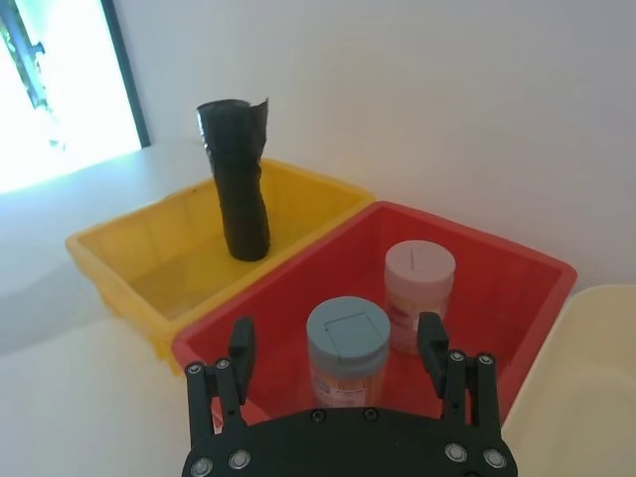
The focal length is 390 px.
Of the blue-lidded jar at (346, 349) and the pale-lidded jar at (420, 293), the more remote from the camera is the pale-lidded jar.
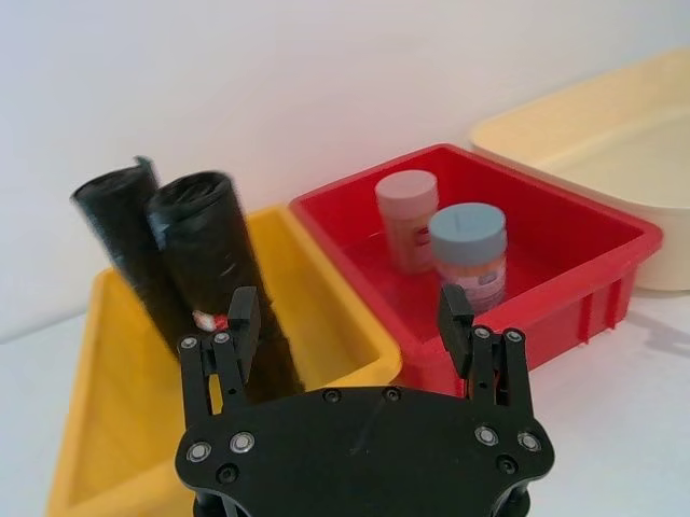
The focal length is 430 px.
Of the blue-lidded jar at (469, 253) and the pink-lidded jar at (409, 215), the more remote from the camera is the pink-lidded jar.
